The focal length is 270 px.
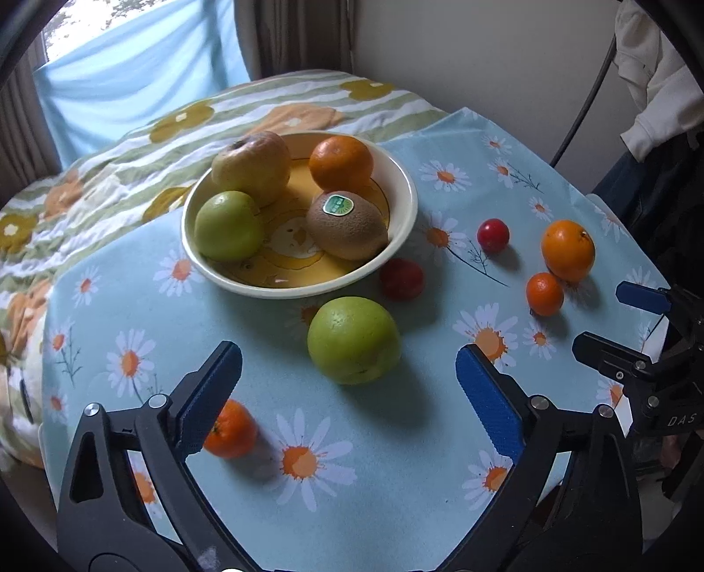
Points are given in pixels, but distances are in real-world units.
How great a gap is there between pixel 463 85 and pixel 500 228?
34.55 inches

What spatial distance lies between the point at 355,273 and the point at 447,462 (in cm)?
13.8

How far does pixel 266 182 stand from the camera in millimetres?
201

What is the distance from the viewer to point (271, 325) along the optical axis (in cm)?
18.3

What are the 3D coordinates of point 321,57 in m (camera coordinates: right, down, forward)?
(-0.153, -1.109, 1.103)

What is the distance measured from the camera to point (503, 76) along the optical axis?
23.76 inches

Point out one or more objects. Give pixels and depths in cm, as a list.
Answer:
- small mandarin [231,429]: 11.9 cm
- kiwi [348,231]: 18.3 cm
- tabletop [387,440]: 14.2 cm
- green apple [353,340]: 13.2 cm
- bowl [407,207]: 20.4 cm

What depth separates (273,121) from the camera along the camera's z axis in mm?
698

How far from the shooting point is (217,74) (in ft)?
3.331

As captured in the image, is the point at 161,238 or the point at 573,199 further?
the point at 573,199

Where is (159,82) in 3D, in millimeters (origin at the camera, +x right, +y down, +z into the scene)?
(-942, -918, 834)

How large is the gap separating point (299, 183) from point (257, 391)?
0.194m

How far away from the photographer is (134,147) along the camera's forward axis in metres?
0.651

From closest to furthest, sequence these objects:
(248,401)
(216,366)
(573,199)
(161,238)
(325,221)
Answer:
(216,366) < (248,401) < (325,221) < (161,238) < (573,199)

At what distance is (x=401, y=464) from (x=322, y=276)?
142mm

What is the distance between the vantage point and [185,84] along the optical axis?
94.2cm

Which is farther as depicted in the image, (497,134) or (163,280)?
(497,134)

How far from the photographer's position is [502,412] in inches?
2.73
